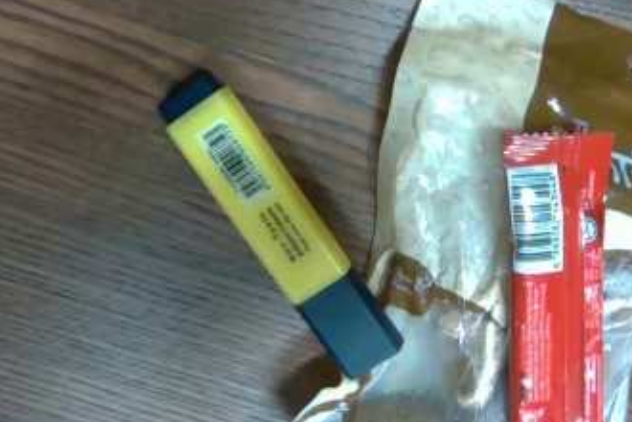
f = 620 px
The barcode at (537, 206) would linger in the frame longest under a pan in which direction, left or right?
Right
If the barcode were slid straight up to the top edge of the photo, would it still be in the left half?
No
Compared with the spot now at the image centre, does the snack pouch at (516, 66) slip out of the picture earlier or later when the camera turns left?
Earlier
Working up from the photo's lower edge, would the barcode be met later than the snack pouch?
No
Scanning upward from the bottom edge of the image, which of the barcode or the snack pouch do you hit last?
The snack pouch
